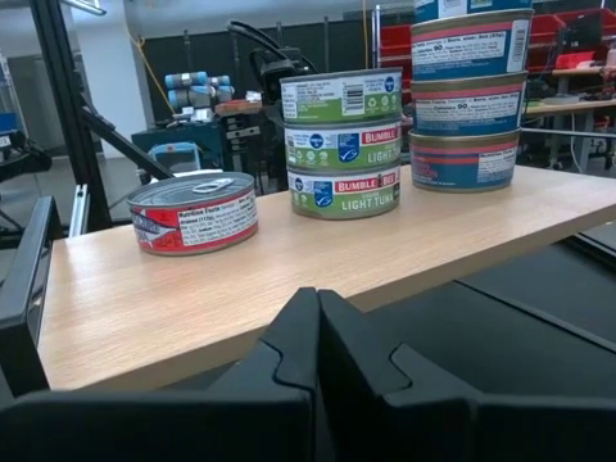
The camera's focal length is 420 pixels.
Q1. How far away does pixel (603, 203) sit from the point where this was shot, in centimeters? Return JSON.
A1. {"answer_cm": 28.1}

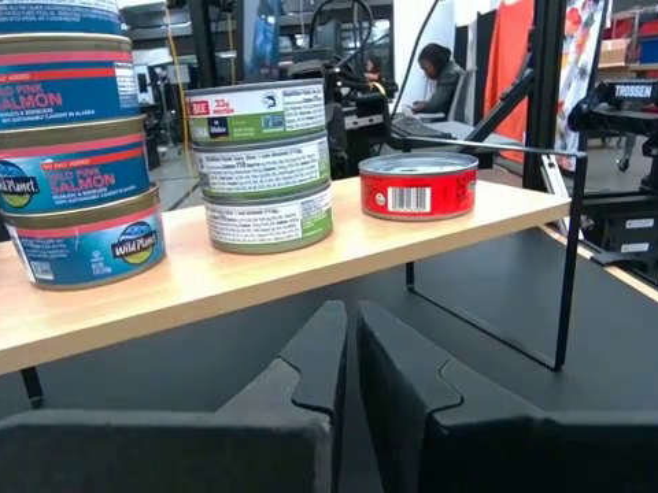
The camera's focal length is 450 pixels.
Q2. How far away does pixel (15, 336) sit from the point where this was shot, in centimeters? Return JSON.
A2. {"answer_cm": 19.3}

